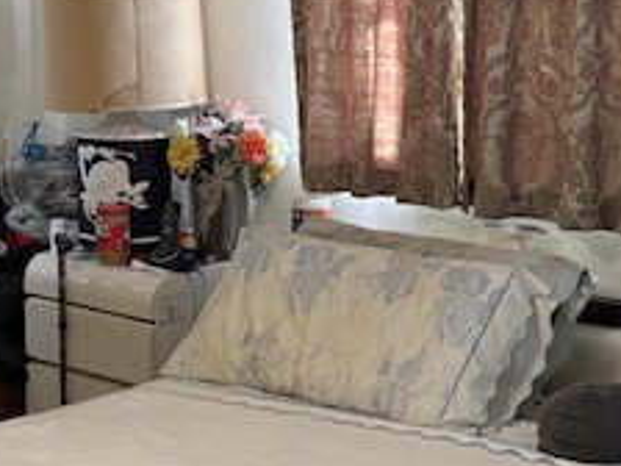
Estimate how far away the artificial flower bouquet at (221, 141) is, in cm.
519.5
